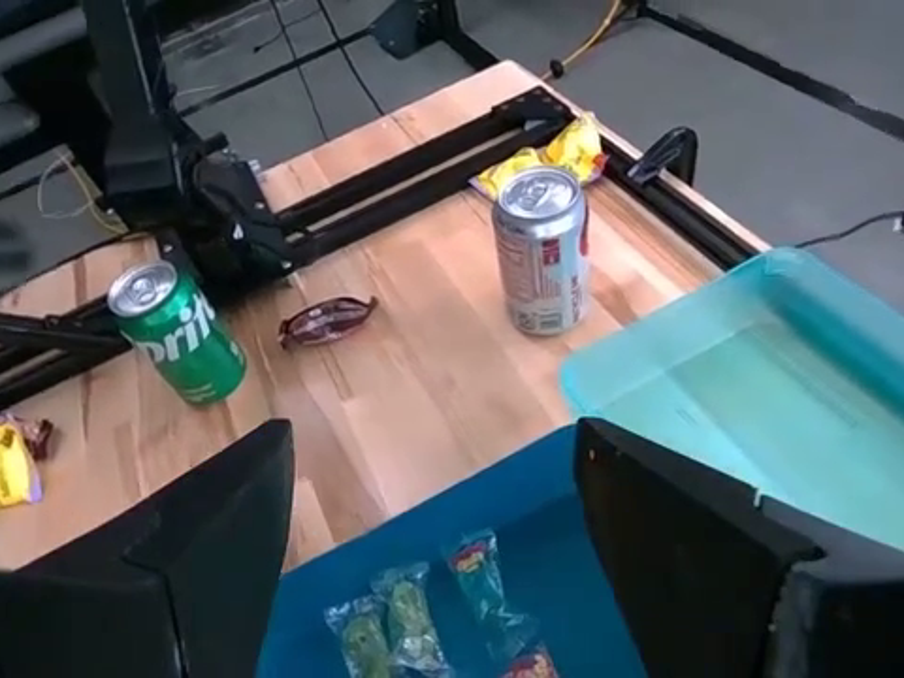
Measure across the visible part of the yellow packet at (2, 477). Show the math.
True size ≈ 7.0 cm
Edge pixels: (2, 424), (2, 507)
Apparent size = 507 - 424 = 83 px
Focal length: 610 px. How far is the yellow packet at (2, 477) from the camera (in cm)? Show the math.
Depth = focal length · true size / apparent size = 610 · 7.0 / 83 = 51.4 cm
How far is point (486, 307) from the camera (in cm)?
52.0
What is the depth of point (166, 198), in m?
0.489
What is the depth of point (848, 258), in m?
1.456
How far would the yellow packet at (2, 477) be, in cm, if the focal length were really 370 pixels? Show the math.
Depth = focal length · true size / apparent size = 370 · 7.0 / 83 = 31.2 cm
